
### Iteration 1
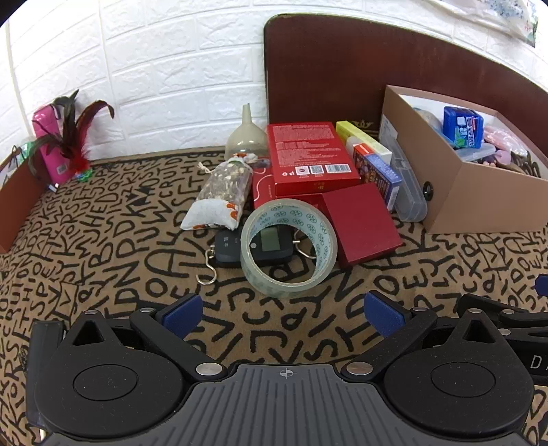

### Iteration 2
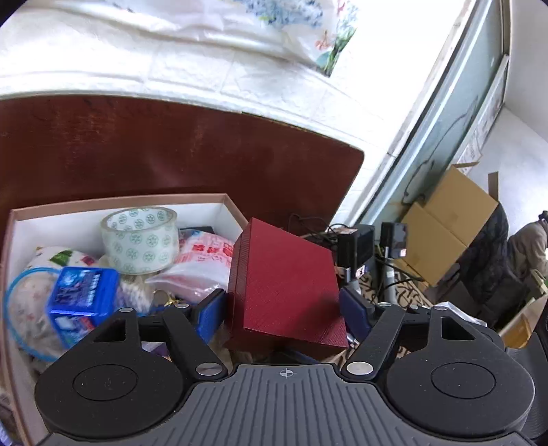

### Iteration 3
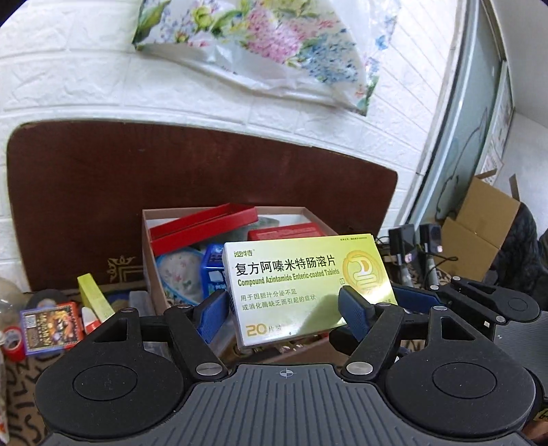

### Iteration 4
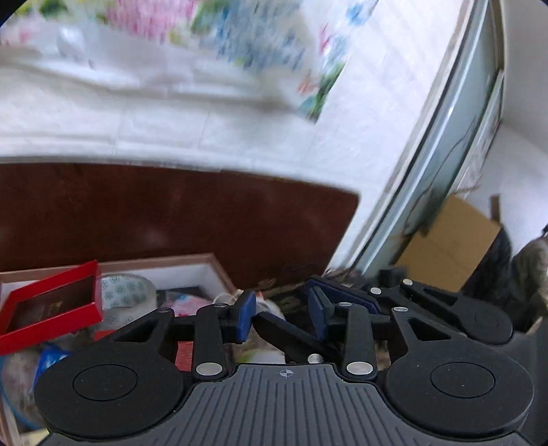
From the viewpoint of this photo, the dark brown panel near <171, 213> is 27.9 centimetres away.
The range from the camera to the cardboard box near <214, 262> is 33.5 centimetres.
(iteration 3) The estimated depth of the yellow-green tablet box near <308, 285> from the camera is 14.9 centimetres.
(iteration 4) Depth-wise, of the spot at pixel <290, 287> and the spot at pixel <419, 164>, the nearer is the spot at pixel <290, 287>.
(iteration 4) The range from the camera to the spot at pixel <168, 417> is 4.1 centimetres.
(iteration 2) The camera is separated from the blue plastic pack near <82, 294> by 13.9 centimetres.
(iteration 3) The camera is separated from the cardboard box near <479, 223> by 105.9 centimetres.
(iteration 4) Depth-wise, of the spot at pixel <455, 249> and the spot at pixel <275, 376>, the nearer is the spot at pixel <275, 376>.
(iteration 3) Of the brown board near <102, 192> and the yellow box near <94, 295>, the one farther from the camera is the brown board.
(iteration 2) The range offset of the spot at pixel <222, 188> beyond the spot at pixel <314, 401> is 31.4 centimetres.
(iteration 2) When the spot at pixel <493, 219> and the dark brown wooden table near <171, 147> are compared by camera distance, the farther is the spot at pixel <493, 219>.
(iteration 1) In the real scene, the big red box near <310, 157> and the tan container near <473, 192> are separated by 20.9 centimetres, point to point.
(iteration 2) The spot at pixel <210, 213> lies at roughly 35.8 centimetres from the camera.
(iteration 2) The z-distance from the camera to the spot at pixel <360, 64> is 40.1 centimetres.
